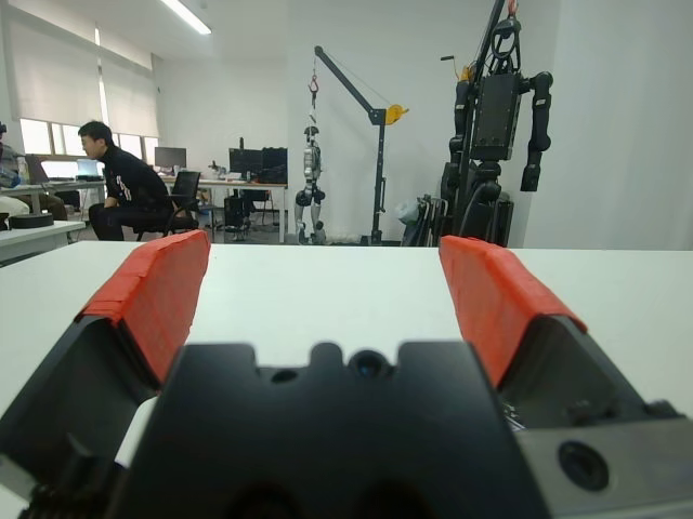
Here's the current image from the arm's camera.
[request] From this vantage point, how far off is the seated person located at 125,195? Answer in m. Number only.
[reply] 2.41
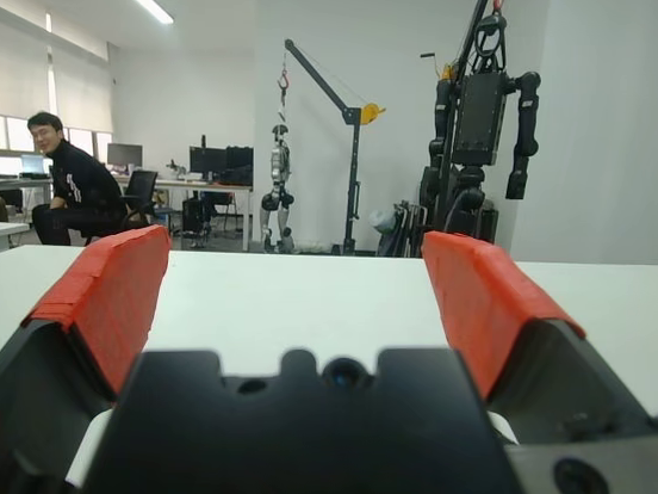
[request] From this vantage point, how far off is the person located at 69,190? Answer in m. Number only.
[reply] 2.26
